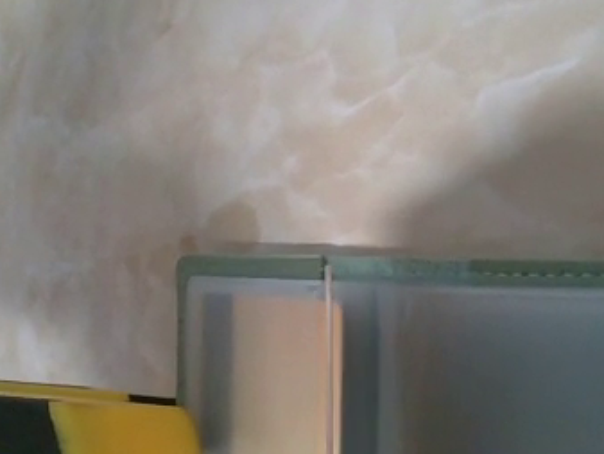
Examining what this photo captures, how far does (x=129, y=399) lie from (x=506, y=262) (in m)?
0.125

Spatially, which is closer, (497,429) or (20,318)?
(497,429)

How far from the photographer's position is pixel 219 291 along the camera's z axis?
0.191 metres

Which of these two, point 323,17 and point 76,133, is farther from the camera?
point 76,133

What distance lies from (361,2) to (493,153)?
51 mm

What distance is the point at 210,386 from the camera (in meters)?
0.192

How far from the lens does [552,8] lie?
0.401 ft

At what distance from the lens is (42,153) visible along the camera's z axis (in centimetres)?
30.4

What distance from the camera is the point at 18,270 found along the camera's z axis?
0.326m

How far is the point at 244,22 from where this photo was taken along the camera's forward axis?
0.193 metres

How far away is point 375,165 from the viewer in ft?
0.503

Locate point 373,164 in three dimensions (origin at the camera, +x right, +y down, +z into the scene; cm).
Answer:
(1.6, -1.3, 15.4)

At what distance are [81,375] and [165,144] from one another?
10.3 cm

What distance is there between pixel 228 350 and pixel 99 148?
0.110 meters

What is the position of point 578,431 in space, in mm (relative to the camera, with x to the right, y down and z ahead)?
(46, 34, 112)

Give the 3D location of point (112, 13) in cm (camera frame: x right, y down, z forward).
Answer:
(-6.6, -7.4, 25.6)

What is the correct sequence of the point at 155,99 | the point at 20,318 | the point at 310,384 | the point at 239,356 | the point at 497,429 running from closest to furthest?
the point at 497,429
the point at 310,384
the point at 239,356
the point at 155,99
the point at 20,318

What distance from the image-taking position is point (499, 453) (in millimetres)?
122

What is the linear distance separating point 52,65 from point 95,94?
45 mm

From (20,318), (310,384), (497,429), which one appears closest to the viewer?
(497,429)

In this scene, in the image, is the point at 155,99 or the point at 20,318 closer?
the point at 155,99

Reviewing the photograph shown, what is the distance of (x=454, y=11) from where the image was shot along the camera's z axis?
13.9cm

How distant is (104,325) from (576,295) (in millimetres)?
184
